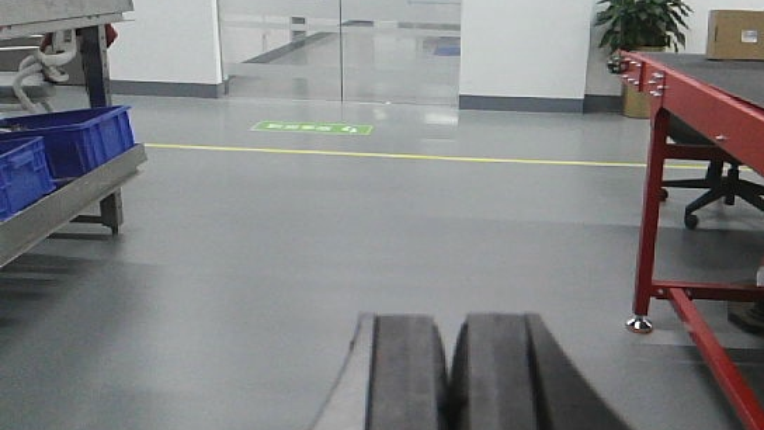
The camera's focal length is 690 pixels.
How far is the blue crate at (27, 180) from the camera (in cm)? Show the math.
Actual size ≈ 19.0 cm
Endpoints: (27, 138), (27, 205)
Size in pixels = 205 - 138 = 67 px
Depth = focal length · actual size / size in pixels = 690 · 19.0 / 67 = 195.7 cm
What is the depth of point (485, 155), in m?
3.95
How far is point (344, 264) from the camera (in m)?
2.44
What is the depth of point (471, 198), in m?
3.19
